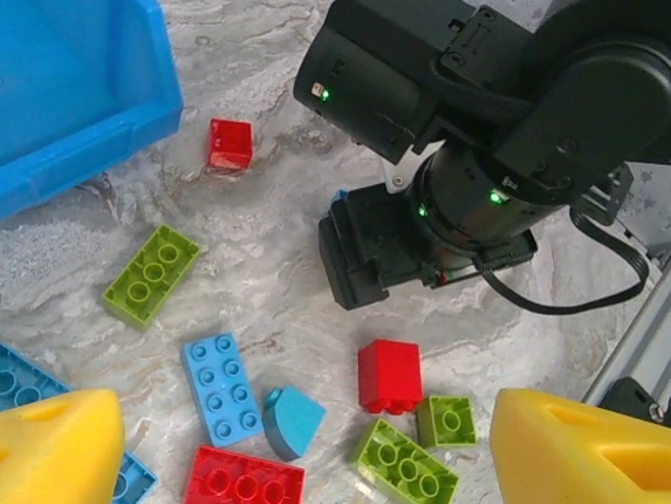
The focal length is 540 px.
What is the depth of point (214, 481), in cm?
30.0
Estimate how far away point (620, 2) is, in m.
0.150
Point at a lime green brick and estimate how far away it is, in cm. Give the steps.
Location: (446, 425)
Edge pixels: (418, 422), (472, 420)
Apparent size = √((472 - 418)² + (422 - 420)²) = 54 px
True size ≈ 3.8 cm
Distance from the camera = focal length · true size / apparent size = 540 · 3.8 / 54 = 38.0 cm
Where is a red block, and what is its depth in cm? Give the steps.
Location: (235, 484)
Edge pixels: (191, 474), (301, 498)
Apparent size = √((301 - 191)² + (498 - 474)²) = 113 px
True size ≈ 6.4 cm
Distance from the camera = focal length · true size / apparent size = 540 · 6.4 / 113 = 30.6 cm
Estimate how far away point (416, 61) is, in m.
0.208
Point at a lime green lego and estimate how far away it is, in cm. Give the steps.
Location: (389, 459)
Edge pixels: (389, 495), (424, 451)
Apparent size = √((424 - 389)² + (495 - 451)²) = 56 px
True size ≈ 3.7 cm
Distance from the camera = focal length · true size / apparent size = 540 · 3.7 / 56 = 35.7 cm
